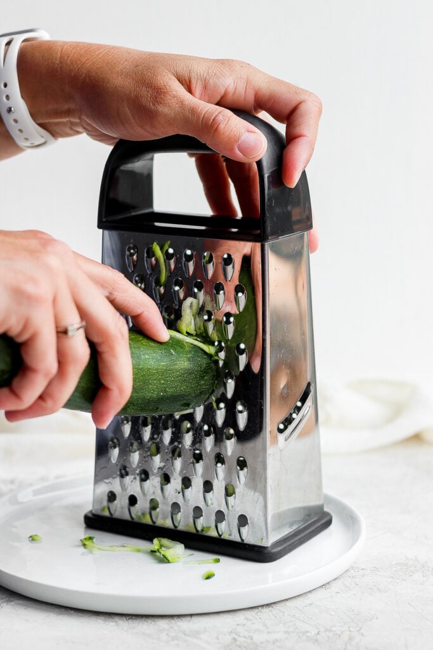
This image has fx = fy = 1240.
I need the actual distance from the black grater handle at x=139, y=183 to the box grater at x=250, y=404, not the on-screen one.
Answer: The distance is about 144 mm.
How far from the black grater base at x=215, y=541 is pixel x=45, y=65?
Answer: Roughly 292 mm in a straight line.
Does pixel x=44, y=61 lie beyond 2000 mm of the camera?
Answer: No
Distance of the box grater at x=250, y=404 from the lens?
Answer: 641 mm from the camera.
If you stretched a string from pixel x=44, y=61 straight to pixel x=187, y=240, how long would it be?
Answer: They're about 161 mm apart.
